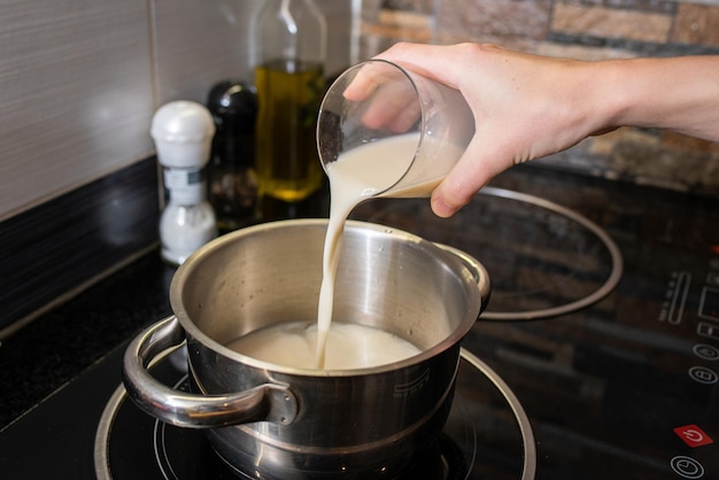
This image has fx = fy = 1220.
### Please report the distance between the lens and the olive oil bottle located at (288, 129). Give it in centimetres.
The camera sees the olive oil bottle located at (288, 129) at a depth of 99.4 centimetres.

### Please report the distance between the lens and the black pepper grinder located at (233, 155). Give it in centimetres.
The camera sees the black pepper grinder located at (233, 155) at a depth of 93.6 centimetres.

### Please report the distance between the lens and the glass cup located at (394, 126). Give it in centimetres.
The camera sees the glass cup located at (394, 126) at a depth of 78.1 centimetres.

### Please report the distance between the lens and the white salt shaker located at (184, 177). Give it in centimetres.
The camera sees the white salt shaker located at (184, 177) at a depth of 87.7 centimetres.

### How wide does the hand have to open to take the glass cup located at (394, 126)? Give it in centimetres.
The real-world width of the glass cup located at (394, 126) is close to 8.2 centimetres.

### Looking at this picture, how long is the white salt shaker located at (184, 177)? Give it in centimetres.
The actual length of the white salt shaker located at (184, 177) is close to 11.4 centimetres.

